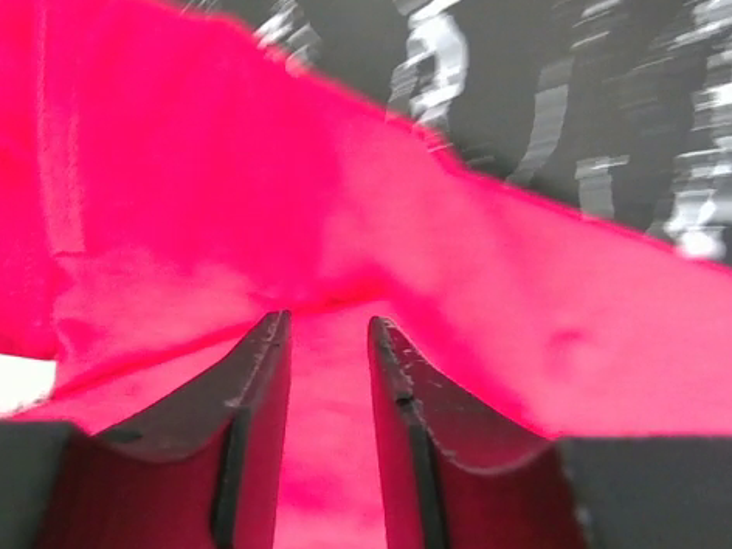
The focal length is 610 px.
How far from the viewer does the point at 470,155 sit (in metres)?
0.217

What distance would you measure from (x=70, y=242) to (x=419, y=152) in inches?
4.56

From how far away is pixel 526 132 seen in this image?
222 mm

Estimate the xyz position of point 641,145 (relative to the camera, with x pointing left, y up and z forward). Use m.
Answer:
(-0.107, 0.050, 0.238)

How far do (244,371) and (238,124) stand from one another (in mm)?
107

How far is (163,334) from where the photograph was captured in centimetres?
19.0

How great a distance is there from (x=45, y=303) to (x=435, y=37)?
6.01 inches

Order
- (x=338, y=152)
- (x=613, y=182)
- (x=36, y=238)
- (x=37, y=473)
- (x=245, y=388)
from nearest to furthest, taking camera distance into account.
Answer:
1. (x=37, y=473)
2. (x=245, y=388)
3. (x=36, y=238)
4. (x=338, y=152)
5. (x=613, y=182)

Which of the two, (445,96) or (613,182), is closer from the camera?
(445,96)

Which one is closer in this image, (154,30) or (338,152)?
(154,30)

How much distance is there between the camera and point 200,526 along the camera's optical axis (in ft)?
0.178

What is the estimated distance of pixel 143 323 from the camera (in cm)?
18.8

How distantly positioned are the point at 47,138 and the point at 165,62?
0.135 feet

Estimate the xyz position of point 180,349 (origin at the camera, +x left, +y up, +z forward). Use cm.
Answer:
(6.0, -2.4, 19.3)

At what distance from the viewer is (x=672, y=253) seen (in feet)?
0.822

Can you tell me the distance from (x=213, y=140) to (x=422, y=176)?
0.071 m

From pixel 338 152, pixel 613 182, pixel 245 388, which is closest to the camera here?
pixel 245 388

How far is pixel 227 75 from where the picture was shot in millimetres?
185

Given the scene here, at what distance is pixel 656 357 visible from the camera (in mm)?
256

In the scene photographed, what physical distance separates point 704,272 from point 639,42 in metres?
0.098

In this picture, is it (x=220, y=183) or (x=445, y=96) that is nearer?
(x=220, y=183)

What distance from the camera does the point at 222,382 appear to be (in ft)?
0.325

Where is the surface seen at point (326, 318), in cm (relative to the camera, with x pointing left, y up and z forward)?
(1.4, -1.5, 20.8)
